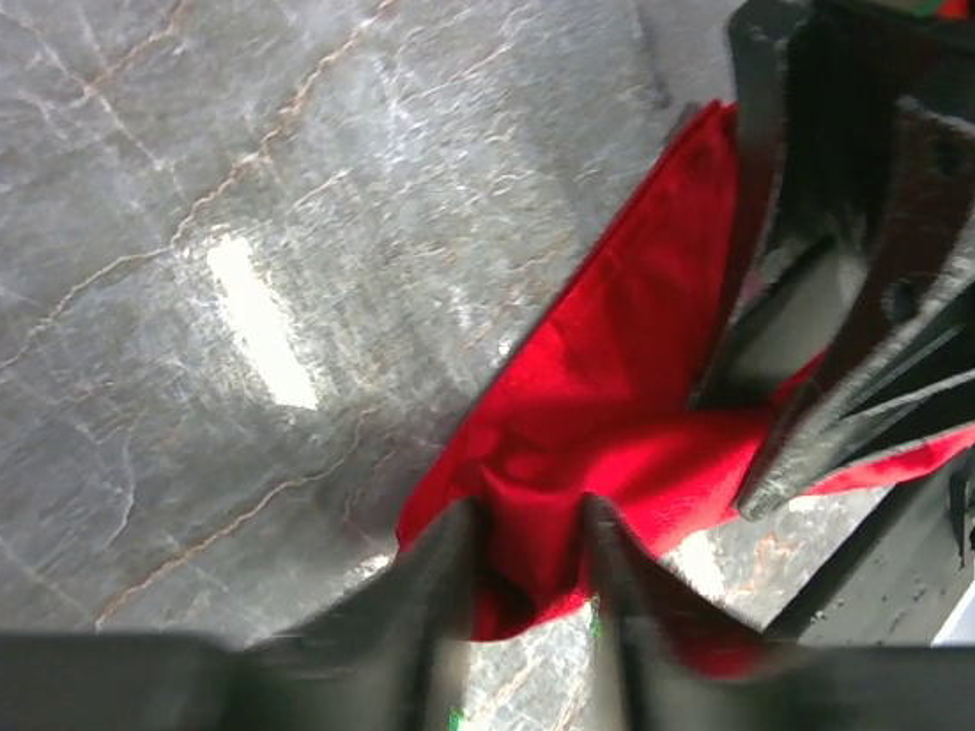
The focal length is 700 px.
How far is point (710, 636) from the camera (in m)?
0.077
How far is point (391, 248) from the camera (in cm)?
14.8
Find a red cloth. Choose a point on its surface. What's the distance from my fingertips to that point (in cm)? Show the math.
Where the fingertips would meet: at (529, 514), depth ≈ 14.9 cm
Red cloth: at (584, 415), depth ≈ 18.8 cm
Forward = object depth − fingertip depth = 18.8 − 14.9 = 3.9 cm
Right of the fingertips ≈ 1.4 cm
Down from the fingertips ≈ -2.2 cm
Total distance = √(forward² + right² + down²) = √(3.9² + 1.4² + (-2.2)²) = 4.7 cm
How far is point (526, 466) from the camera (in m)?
0.158
